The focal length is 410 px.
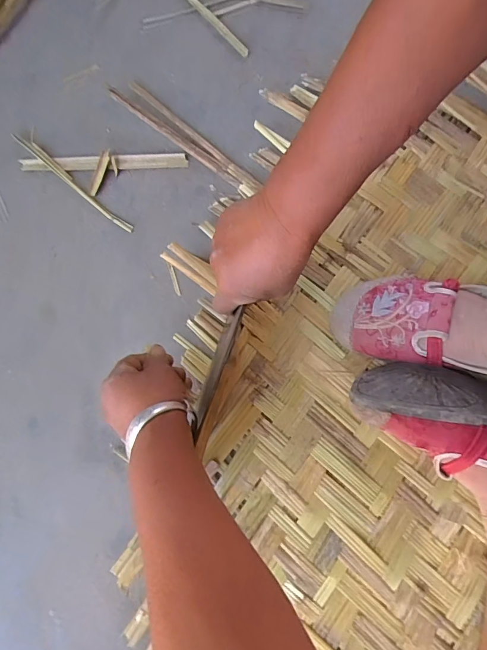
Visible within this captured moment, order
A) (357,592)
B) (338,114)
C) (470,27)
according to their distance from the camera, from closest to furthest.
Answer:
1. (470,27)
2. (338,114)
3. (357,592)

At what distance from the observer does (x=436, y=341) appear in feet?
1.258

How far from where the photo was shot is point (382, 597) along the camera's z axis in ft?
1.278

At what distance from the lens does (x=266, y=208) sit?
297 mm

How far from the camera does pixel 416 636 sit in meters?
0.380

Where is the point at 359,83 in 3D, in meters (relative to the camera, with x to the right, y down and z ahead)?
(0.066, -0.139, 0.233)

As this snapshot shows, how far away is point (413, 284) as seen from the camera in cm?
42.6

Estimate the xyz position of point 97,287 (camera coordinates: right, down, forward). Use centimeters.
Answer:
(-17.2, -4.4, 47.5)

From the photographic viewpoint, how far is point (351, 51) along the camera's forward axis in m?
0.239

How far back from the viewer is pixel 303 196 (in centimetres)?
27.7

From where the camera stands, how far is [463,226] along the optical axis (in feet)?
1.555

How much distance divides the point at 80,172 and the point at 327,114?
1.197 feet

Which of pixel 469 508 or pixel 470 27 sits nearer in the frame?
pixel 470 27

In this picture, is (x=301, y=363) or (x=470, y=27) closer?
(x=470, y=27)

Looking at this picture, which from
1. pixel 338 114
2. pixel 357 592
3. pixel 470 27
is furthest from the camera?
pixel 357 592

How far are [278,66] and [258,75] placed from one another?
30mm

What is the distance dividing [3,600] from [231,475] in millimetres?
253

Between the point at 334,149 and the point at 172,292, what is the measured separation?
26.8 centimetres

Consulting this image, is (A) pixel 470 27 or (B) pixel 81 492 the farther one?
(B) pixel 81 492

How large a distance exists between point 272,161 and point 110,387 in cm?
34.0

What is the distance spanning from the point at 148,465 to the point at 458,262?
40.3cm

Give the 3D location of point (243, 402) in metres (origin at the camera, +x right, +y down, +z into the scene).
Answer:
(0.000, 0.082, 0.431)

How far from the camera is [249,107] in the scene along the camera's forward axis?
523 millimetres
